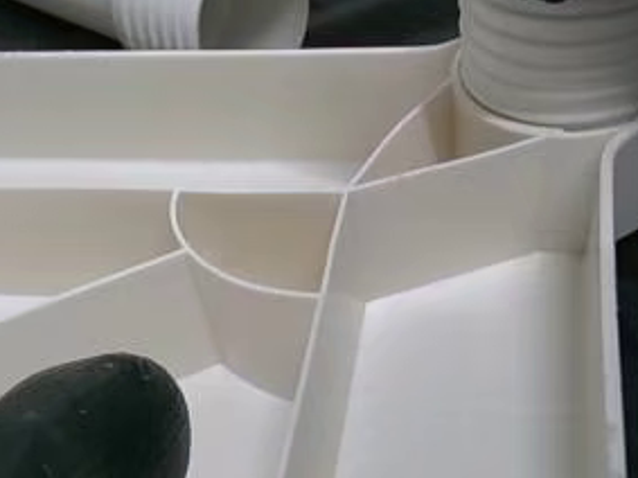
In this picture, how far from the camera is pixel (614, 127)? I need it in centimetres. Around 19.2 cm.
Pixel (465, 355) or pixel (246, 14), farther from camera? Pixel (246, 14).
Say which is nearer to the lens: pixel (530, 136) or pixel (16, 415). Pixel (16, 415).
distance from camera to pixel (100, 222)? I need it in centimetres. Around 22.2 cm.
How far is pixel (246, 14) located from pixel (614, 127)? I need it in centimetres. Around 13.0 cm.
